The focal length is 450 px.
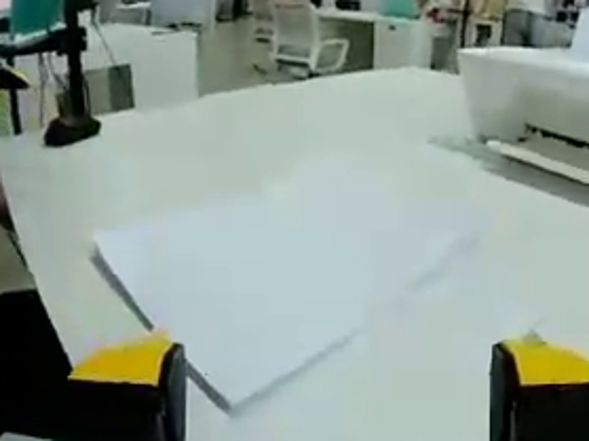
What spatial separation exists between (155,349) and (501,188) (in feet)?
1.631

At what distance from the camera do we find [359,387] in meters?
0.256

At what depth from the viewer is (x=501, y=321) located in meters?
0.300

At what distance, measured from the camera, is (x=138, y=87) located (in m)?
2.092

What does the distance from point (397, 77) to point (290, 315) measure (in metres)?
0.952

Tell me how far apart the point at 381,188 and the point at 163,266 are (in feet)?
0.875

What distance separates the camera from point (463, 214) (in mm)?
450

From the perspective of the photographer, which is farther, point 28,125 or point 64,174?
point 28,125

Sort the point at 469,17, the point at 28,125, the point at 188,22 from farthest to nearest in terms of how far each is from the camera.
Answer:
the point at 469,17 > the point at 188,22 > the point at 28,125

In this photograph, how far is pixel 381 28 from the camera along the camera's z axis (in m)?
3.606

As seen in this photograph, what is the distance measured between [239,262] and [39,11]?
2.868ft

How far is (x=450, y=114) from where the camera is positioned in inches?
31.29

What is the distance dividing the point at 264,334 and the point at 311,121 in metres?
0.502

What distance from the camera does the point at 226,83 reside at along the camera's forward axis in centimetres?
425.1

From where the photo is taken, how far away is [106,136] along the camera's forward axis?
2.138 feet

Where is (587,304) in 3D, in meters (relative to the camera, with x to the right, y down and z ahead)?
(0.235, 0.079, 0.303)

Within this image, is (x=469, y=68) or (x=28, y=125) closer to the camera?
(x=469, y=68)

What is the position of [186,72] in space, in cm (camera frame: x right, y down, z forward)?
(-57.8, -75.6, 219.3)

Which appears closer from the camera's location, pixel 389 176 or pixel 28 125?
pixel 389 176

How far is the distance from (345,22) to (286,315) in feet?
13.778

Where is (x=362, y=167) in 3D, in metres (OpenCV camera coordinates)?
(0.086, -0.067, 0.562)

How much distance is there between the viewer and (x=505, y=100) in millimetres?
575

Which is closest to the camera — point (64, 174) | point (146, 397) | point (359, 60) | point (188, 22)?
point (146, 397)
